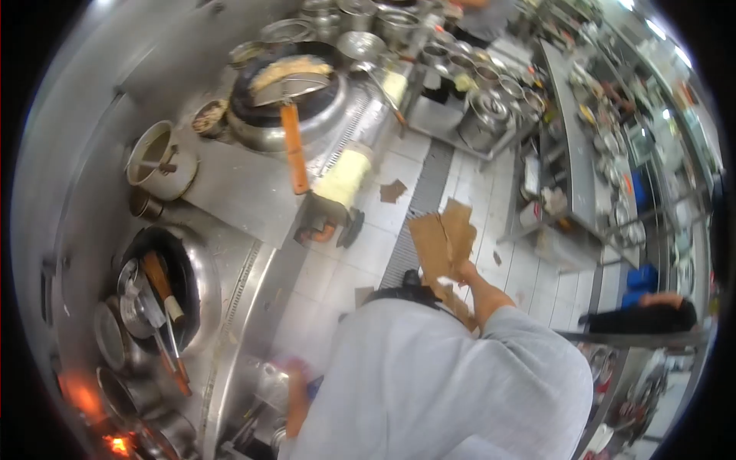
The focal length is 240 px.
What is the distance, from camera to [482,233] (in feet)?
5.47

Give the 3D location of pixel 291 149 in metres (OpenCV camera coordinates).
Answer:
(-0.203, -0.205, 0.551)

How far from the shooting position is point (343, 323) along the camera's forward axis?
0.47m

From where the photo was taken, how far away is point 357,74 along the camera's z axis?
3.207 ft

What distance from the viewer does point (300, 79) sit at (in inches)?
25.28

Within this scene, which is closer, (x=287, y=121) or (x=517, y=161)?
(x=287, y=121)

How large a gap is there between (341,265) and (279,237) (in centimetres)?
83.1

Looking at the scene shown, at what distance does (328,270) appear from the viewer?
1.52 m

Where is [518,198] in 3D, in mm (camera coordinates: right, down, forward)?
(1117, -243, 1518)

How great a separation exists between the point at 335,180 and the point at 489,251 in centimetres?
136.3

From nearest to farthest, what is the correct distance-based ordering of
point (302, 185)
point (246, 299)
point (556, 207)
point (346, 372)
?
1. point (346, 372)
2. point (302, 185)
3. point (246, 299)
4. point (556, 207)

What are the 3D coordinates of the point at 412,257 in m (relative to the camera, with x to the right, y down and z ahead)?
(0.280, 0.181, 1.565)

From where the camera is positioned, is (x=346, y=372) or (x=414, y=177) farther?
(x=414, y=177)

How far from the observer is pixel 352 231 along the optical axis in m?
1.24

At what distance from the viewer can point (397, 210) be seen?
164.0cm

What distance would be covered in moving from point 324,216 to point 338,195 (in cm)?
61.9

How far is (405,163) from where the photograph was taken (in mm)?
1738

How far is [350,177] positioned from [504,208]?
59.06 inches

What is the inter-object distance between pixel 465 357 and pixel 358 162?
2.327ft

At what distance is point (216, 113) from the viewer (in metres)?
0.80

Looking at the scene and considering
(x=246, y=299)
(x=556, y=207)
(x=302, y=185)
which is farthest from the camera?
(x=556, y=207)

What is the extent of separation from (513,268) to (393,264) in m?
0.96
